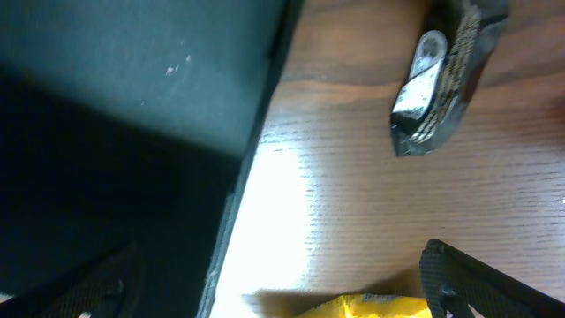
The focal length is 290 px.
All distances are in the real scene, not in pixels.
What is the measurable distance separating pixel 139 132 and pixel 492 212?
0.707 ft

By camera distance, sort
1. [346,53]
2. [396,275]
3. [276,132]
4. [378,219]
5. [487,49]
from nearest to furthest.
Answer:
[487,49] < [346,53] < [276,132] < [378,219] < [396,275]

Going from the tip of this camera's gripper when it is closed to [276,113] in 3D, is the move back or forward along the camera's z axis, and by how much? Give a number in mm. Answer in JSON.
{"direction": "forward", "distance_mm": 59}

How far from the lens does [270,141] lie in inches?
6.36

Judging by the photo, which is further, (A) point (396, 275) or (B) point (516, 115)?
(A) point (396, 275)

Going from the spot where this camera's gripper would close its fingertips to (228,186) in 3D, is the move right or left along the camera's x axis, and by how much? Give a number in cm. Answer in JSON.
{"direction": "left", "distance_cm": 3.2}

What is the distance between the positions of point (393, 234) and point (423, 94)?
0.319 feet

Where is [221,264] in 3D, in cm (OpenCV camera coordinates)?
(-4.3, 7.8, 20.9)

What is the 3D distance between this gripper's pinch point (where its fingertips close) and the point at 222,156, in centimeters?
8.7

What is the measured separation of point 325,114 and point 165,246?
145mm

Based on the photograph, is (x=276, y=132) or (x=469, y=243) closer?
(x=276, y=132)

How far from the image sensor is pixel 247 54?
0.461ft

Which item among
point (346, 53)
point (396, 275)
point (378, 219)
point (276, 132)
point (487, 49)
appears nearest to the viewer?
point (487, 49)

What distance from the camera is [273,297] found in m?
0.222

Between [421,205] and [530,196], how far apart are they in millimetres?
62

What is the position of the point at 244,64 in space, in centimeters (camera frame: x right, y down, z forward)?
(-1.7, -4.7, 14.3)

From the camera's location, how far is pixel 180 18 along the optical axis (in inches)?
5.31

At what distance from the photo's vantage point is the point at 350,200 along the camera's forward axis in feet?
0.579

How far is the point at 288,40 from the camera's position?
0.137 meters

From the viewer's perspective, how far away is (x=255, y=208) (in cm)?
18.3

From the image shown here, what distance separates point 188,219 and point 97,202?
0.060m

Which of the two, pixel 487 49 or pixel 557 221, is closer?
pixel 487 49

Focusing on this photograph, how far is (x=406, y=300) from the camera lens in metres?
0.194

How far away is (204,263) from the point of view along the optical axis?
208 millimetres

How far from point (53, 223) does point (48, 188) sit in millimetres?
32

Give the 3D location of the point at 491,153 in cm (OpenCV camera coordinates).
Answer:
(11.7, -0.2, 15.7)

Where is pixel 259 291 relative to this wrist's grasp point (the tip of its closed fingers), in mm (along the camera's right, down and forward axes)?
(-15, 69, 125)
